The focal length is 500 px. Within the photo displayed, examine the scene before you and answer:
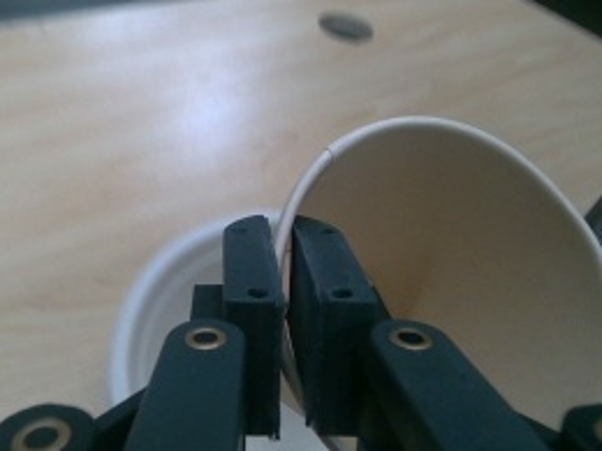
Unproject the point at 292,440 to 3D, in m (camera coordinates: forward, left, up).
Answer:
(0.200, 0.004, -0.086)

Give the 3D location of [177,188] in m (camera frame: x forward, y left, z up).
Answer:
(0.276, 0.070, 0.021)

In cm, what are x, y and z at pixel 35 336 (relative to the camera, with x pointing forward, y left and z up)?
(19.9, 11.2, -4.7)

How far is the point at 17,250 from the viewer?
223 millimetres

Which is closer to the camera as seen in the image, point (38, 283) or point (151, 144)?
point (38, 283)

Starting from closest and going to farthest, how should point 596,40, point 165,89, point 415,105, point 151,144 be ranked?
point 151,144, point 165,89, point 415,105, point 596,40

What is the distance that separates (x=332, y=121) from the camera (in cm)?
35.5

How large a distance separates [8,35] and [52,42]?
3.1cm

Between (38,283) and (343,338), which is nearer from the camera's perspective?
(343,338)

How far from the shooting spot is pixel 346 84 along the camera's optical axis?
1.285 ft

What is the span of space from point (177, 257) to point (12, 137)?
0.518ft

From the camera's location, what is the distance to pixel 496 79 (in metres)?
0.450

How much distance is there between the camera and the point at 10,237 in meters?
0.227

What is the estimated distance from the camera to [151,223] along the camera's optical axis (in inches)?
10.03

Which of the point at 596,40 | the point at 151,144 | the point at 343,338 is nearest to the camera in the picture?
the point at 343,338

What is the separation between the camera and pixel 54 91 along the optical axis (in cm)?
30.6

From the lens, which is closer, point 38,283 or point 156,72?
point 38,283

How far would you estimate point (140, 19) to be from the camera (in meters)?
0.389

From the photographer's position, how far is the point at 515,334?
0.159 metres

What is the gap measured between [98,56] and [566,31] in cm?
46.8

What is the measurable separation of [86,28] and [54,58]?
48 mm

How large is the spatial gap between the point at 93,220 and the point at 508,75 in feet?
1.233

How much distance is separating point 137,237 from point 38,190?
6.2cm
